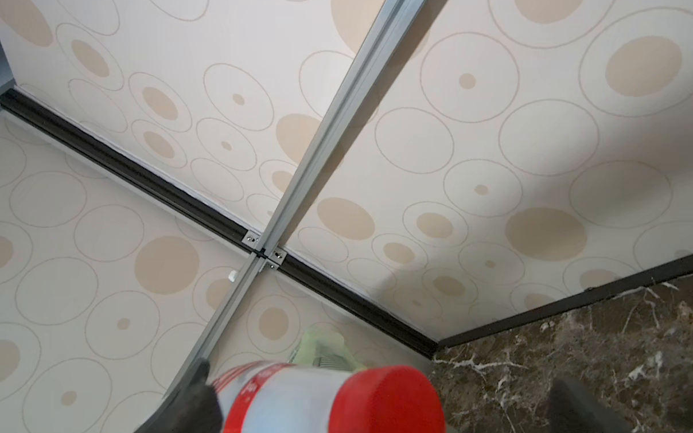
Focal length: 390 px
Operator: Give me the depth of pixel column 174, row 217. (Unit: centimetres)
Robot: 80.7cm
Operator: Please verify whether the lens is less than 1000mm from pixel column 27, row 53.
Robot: yep
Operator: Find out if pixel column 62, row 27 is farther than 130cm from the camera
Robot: nope
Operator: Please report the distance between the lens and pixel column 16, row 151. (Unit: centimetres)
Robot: 74.6cm
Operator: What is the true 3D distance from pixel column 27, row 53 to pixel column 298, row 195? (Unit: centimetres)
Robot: 49.0cm
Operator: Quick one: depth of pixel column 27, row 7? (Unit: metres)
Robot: 0.571m
